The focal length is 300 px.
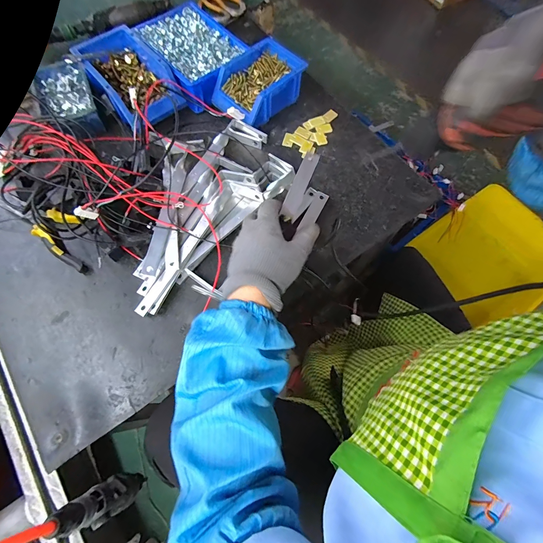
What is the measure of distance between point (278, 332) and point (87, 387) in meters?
0.289

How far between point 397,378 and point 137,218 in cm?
42.6

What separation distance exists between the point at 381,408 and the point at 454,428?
87 mm

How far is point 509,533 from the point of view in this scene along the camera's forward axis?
0.476 ft

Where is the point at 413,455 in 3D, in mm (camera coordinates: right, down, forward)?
(99, 128, 205)

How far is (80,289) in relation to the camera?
0.442 meters

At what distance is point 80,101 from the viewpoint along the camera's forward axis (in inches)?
20.80

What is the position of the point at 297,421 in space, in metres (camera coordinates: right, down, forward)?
(0.038, 0.222, 0.436)

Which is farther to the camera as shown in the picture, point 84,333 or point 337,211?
point 337,211

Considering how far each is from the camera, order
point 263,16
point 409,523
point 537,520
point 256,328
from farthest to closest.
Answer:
point 263,16 → point 256,328 → point 409,523 → point 537,520

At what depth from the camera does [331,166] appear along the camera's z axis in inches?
21.16

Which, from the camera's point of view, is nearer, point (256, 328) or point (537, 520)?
point (537, 520)

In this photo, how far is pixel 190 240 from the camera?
0.456m

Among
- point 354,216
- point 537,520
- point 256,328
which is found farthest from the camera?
point 354,216

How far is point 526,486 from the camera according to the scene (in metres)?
0.161

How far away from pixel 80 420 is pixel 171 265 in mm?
229

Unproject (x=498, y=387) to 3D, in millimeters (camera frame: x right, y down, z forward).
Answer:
(140, 71, 182)

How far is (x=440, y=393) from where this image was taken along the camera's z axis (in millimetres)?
226

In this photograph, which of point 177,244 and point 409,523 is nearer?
point 409,523

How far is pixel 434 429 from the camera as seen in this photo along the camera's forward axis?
0.199 meters

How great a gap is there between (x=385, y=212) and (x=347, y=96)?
1589 mm

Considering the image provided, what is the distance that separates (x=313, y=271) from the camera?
46.0 centimetres

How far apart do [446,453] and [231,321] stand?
0.178 meters
